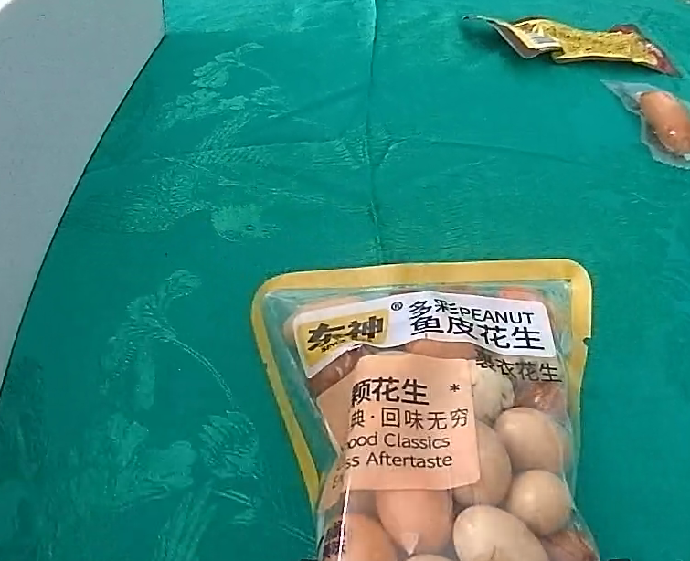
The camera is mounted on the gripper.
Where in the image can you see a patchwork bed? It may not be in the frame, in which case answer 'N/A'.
N/A
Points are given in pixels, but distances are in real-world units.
What's the length of the vector from the spot at (674, 213) to the spot at (407, 125)? A rough figure will do.
About 134mm.
